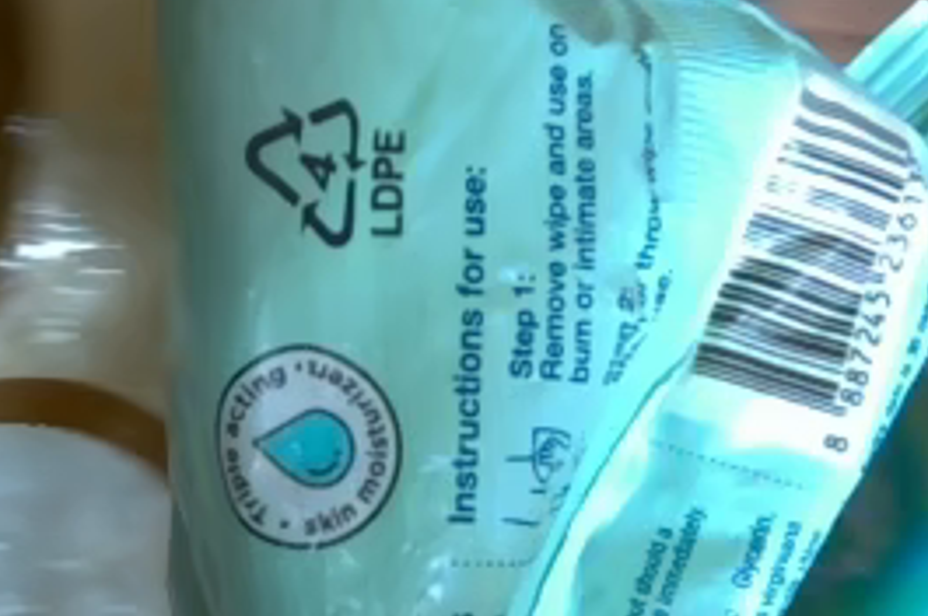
**Question:** If the mint-green packet at pixel (579, 239) were moved to the other side of the barcode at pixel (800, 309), which way would it travel in the picture, right or left?
**Answer:** right

**Question:** In Hebrew reading order, which of the mint-green packet at pixel (579, 239) or the barcode would be read last?
**Answer:** the mint-green packet

